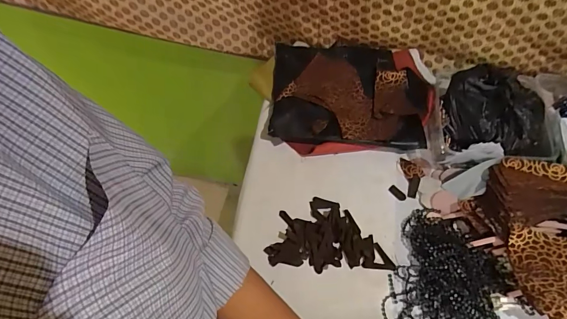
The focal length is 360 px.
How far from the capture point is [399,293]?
475 mm

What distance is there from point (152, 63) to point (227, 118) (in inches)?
10.20

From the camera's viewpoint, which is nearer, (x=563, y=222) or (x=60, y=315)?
(x=60, y=315)

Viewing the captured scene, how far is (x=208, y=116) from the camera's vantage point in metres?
1.072

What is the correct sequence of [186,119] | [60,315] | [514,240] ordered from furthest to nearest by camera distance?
1. [186,119]
2. [514,240]
3. [60,315]

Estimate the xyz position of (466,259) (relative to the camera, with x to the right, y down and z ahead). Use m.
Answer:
(0.237, 0.129, 0.468)

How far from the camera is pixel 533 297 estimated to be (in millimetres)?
426

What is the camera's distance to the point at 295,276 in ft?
1.578

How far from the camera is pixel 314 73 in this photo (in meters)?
0.630

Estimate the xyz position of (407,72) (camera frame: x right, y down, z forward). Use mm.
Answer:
(217, -153, 631)

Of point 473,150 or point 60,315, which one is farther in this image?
point 473,150

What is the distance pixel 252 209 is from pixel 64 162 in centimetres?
33.6

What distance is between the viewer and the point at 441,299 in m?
0.456

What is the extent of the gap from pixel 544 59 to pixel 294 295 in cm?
57.8

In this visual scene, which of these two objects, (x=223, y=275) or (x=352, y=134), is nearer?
(x=223, y=275)

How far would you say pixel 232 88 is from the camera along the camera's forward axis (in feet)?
3.110

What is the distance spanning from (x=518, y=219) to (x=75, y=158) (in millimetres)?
489

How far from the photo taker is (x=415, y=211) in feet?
1.739

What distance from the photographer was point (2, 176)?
0.170m

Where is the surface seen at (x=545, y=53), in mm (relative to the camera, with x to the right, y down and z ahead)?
(443, -179, 609)

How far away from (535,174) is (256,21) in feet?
1.762

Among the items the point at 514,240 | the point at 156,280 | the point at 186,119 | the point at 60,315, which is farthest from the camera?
the point at 186,119

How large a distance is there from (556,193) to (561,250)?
7.4 centimetres
